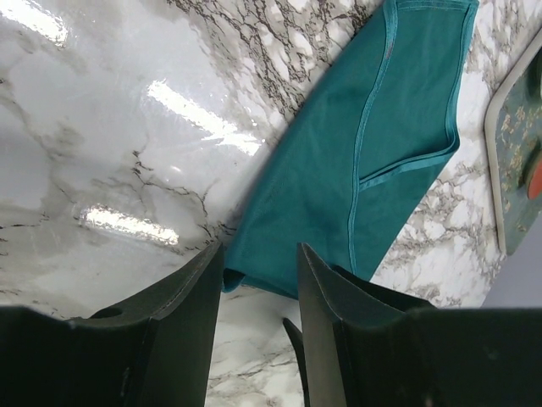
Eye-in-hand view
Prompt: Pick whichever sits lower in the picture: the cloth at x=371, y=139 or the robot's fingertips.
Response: the robot's fingertips

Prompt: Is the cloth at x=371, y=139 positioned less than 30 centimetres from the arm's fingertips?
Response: yes

